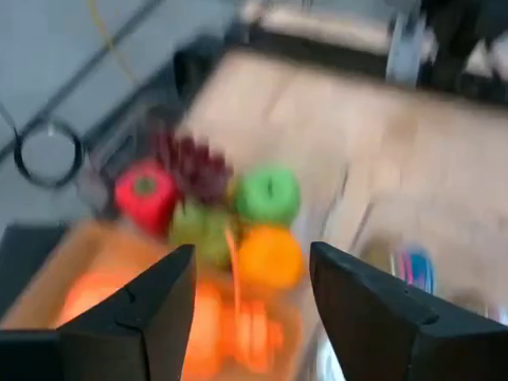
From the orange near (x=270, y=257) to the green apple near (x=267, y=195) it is 7.1cm.
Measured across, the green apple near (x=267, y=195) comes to 6.9cm.
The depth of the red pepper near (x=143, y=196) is 36.0cm.
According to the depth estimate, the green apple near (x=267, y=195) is 36.7cm from the camera.
